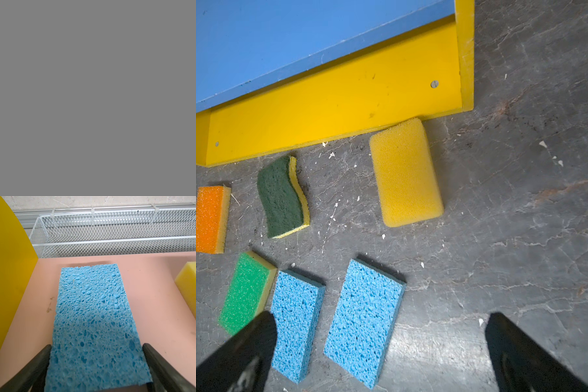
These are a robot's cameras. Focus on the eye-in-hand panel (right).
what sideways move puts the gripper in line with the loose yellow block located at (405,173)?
right 0.022 meters
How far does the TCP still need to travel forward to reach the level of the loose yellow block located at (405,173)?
0.180 meters
